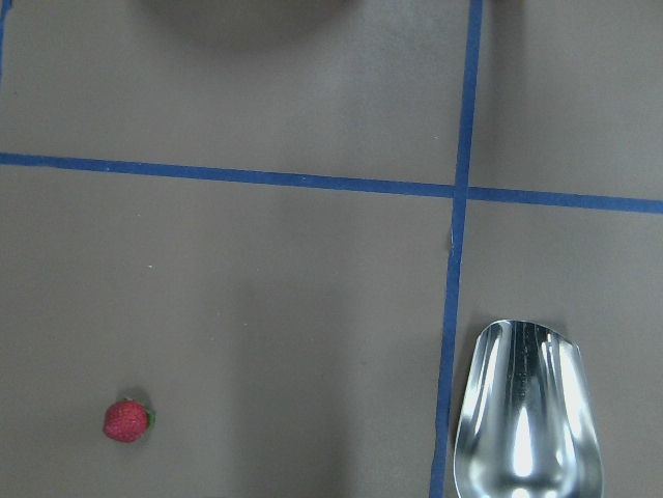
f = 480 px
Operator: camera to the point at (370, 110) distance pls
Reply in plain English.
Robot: The distance from the camera to the point at (370, 110) is 382mm.
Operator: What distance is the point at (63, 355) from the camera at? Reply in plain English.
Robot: The distance between the camera and the point at (63, 355) comes out to 390mm.
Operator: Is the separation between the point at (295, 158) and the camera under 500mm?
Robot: yes
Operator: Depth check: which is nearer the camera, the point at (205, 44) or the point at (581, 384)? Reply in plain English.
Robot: Of the point at (205, 44) and the point at (581, 384), nearest the camera position is the point at (581, 384).
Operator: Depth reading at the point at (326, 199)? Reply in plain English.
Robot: Measured from the camera, the point at (326, 199) is 381mm away.
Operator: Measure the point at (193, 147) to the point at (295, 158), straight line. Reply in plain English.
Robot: Measured point to point, the point at (193, 147) and the point at (295, 158) are 86mm apart.
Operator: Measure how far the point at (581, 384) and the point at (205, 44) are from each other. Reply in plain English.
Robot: Straight-line distance, the point at (581, 384) to the point at (205, 44): 395mm.
